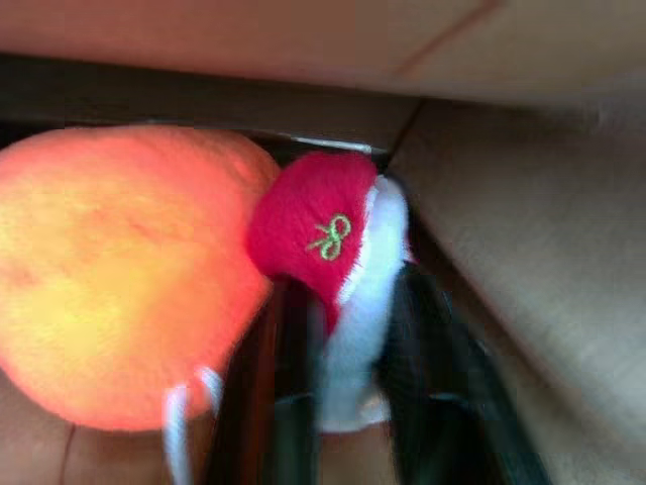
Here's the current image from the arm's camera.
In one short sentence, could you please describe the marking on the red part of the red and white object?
It has a small green looped design on it.
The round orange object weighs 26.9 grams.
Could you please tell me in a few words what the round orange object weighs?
26.9 grams
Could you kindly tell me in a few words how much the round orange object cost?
Sorry, the photo can't show that.
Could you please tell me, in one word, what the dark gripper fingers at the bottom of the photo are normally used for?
Grasping
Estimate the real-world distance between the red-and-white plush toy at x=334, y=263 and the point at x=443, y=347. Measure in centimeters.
2.6 cm
